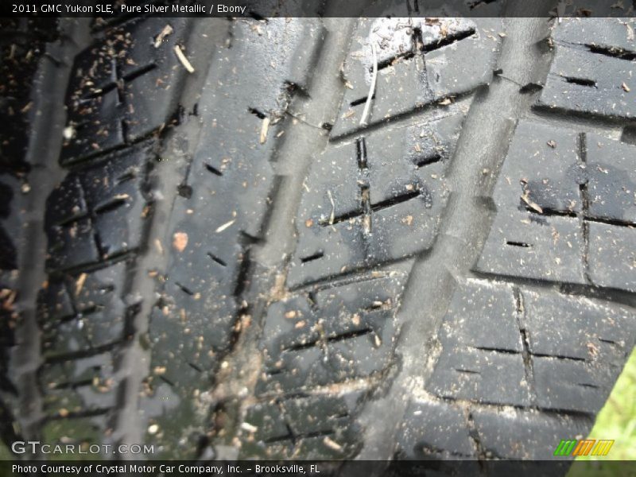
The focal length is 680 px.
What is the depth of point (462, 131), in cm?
17.1
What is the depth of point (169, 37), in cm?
17.4
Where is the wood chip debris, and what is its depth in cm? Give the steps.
Pixel: (370, 87)
Edges: (364, 125), (374, 43)
Apparent size = √((374 - 364)² + (125 - 43)²) = 83 px
Physical size ≈ 2.1 cm
Distance = focal length · physical size / apparent size = 680 · 2.1 / 83 = 17.2 cm
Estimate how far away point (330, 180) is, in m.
0.173
